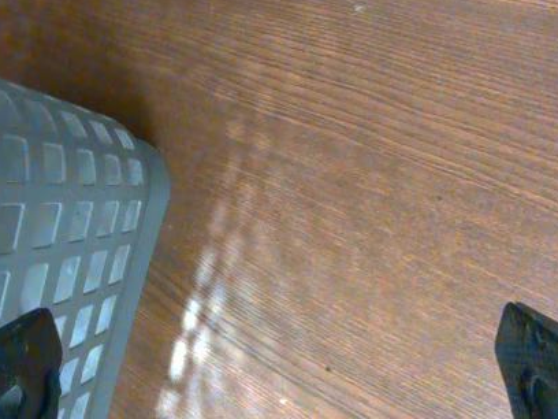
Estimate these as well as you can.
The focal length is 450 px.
<question>What about the grey perforated plastic basket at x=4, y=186, within 6.7 cm of the jaw tips?
(A) No
(B) Yes</question>
<answer>A</answer>
